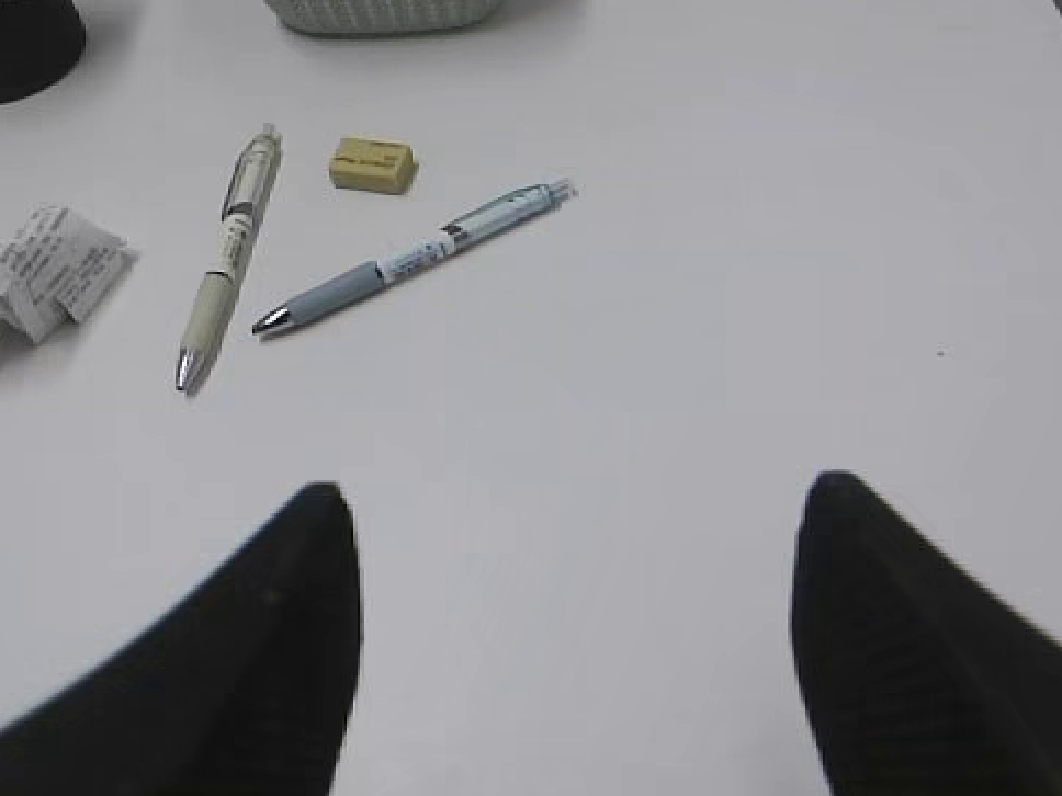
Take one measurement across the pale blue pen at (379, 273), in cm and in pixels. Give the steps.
Real span ~ 14.3 cm
Edge pixels: (256, 333), (568, 182)
Span in pixels = sqrt((568 - 256)**2 + (333 - 182)**2) = 347 px
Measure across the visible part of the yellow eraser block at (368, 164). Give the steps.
Real span ~ 3.6 cm
Edge pixels: (332, 160), (415, 170)
Span in pixels = sqrt((415 - 332)**2 + (170 - 160)**2) = 84 px
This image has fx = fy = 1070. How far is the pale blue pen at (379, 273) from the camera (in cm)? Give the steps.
Depth = focal length * real span / span in pixels = 1070 * 14.3 / 347 = 44.1 cm
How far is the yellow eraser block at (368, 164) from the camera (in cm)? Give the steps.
Depth = focal length * real span / span in pixels = 1070 * 3.6 / 84 = 45.9 cm
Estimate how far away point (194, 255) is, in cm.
45.0
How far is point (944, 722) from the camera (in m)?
0.08
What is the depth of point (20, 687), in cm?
34.1
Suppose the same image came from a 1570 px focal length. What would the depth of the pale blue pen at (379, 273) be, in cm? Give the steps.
Depth = focal length * real span / span in pixels = 1570 * 14.3 / 347 = 64.7 cm
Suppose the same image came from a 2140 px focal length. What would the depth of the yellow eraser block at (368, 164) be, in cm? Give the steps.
Depth = focal length * real span / span in pixels = 2140 * 3.6 / 84 = 91.7 cm
